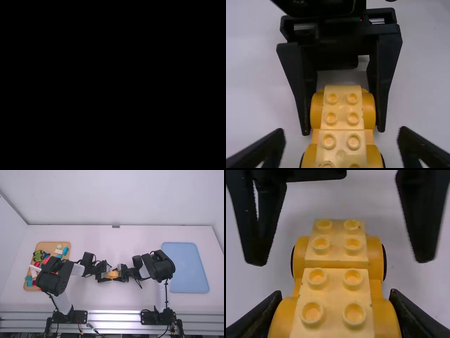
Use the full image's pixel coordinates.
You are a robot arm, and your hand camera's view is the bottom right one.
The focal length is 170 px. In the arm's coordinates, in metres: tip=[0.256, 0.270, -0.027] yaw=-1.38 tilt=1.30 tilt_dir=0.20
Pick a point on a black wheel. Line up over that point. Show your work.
Black wheel: at (385, 261)
Going straight down, the gripper lands at: (336, 299)
Offset right in the image ≈ 0.032 m
Offset up in the image ≈ 0.021 m
Image right, in the arm's axes = (cos(yaw), sin(yaw)) = (cos(-1.38), sin(-1.38)) = (0.190, -0.982)
Image up, in the arm's axes = (-sin(yaw), cos(yaw)) = (0.982, 0.190)
Move = offset right * image right + offset up * image up = 0.032 * (0.190, -0.982) + 0.021 * (0.982, 0.190) = (0.027, -0.027) m
New position = tip + move = (0.256, 0.270) + (0.027, -0.027) = (0.283, 0.243) m
Distance to move = sqrt(0.027^2 + (-0.027)^2) = 0.038 m
Lined up already (within 0.02 m)? 0.038 >= 0.02, so no
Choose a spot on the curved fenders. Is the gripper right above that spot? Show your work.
Curved fenders: at (300, 257)
Going straight down, the gripper lands at: (336, 299)
Offset right in the image ≈ -0.021 m
Offset up in the image ≈ 0.019 m
Image right, in the arm's axes = (cos(yaw), sin(yaw)) = (cos(-1.38), sin(-1.38)) = (0.190, -0.982)
Image up, in the arm's axes = (-sin(yaw), cos(yaw)) = (0.982, 0.190)
Move = offset right * image right + offset up * image up = -0.021 * (0.190, -0.982) + 0.019 * (0.982, 0.190) = (0.015, 0.024) m
New position = tip + move = (0.256, 0.270) + (0.015, 0.024) = (0.271, 0.294) m
Distance to move = sqrt(0.015^2 + 0.024^2) = 0.028 m
Lined up (within 0.02 m)? 0.028 >= 0.02, so no
